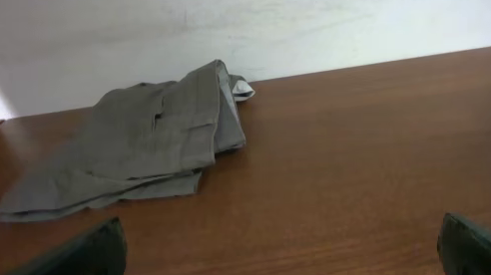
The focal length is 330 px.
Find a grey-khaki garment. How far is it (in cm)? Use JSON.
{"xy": [158, 128], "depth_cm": 43.7}
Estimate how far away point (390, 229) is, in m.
0.293
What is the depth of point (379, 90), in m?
0.526
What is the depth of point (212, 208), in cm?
34.7
